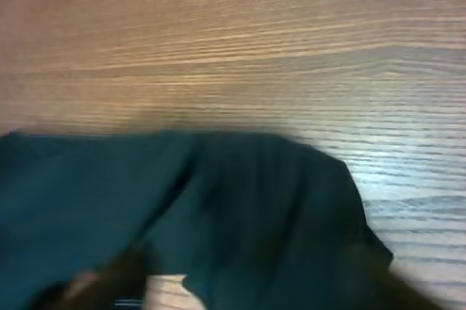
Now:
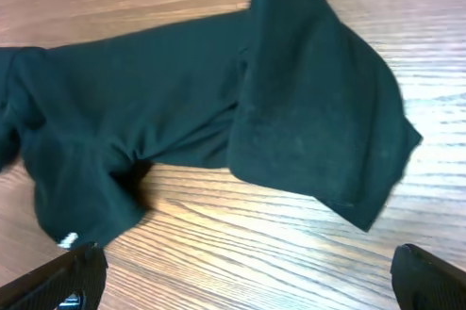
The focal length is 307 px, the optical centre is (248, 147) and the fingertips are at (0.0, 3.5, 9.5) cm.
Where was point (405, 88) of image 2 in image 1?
[369, 186]
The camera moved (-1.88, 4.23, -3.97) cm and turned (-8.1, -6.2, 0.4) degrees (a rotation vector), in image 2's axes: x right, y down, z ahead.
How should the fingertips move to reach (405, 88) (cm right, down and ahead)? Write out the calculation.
Match in image 1: (369, 186)
Lens distortion: small
Without the rotation = (369, 186) rotated by (8.1, 6.2, -0.4) degrees = (408, 142)
Parallax in y = 142 - 88 = 54 px
Pixels from centre = 142 - 147 = -5 px
Depth = (focal length * move down - pixels from centre * move ahead) / parallax = (307 * 4.23 - (-5) * (-3.97)) / 54 = (1298.61 - 19.85) / 54 = 1278.76 / 54 = 23.7 cm
Right of the camera = (x - centre x) * depth / focal length = (405 - 248) * 23.7 / 307 = 12.1 cm
Down from the camera = (y - centre y) * depth / focal length = (88 - 147) * 23.7 / 307 = -4.6 cm
Offset = (right, down, depth) - fingertips = (12.1, -4.6, 23.7) - (0.0, 3.5, 9.5) = (12.1, -8.1, 14.2) cm
Between the fingers? no
